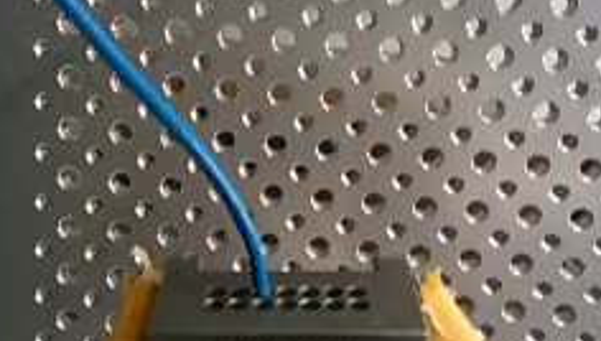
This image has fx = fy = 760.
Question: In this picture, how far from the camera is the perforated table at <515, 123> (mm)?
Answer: approximately 294 millimetres

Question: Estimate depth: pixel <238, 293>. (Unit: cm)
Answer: approximately 12.1 centimetres

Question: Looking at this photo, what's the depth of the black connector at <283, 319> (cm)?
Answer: approximately 11.4 centimetres

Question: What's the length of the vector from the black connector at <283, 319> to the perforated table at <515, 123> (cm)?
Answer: approximately 20.3 centimetres

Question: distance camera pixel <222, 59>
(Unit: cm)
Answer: approximately 28.8 centimetres

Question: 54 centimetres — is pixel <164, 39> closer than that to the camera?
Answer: yes

